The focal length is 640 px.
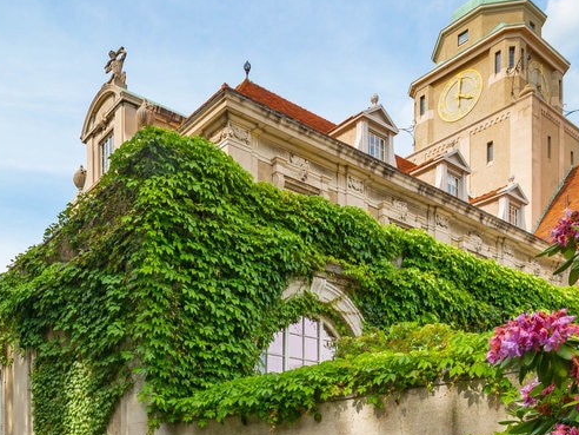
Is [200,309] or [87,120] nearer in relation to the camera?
[200,309]

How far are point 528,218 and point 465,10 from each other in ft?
46.1

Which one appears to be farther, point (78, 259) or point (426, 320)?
point (426, 320)

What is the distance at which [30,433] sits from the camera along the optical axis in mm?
13410

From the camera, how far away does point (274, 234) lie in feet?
43.4

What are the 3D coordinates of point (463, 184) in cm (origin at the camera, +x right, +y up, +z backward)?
(674, 129, -2729)

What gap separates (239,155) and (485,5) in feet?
95.3

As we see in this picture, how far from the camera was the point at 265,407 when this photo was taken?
370 inches

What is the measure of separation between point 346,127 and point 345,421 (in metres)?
14.5

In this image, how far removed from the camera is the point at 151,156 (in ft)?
39.2

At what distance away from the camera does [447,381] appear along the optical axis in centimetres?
780

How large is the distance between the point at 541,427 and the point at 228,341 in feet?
29.5

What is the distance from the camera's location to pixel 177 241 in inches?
445

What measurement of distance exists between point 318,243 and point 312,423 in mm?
5941

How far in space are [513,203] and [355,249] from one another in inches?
684

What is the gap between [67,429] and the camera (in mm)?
11997

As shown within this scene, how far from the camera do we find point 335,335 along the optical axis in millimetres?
14888

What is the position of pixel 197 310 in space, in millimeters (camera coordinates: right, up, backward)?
(-1658, -1657, -11230)

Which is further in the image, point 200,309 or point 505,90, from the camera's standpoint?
point 505,90

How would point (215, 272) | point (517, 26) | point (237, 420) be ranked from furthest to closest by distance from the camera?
point (517, 26)
point (215, 272)
point (237, 420)

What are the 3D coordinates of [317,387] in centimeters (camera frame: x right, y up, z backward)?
(35, -233, -893)

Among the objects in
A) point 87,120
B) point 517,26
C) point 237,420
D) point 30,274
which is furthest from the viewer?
point 517,26

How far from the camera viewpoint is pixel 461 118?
4077 cm
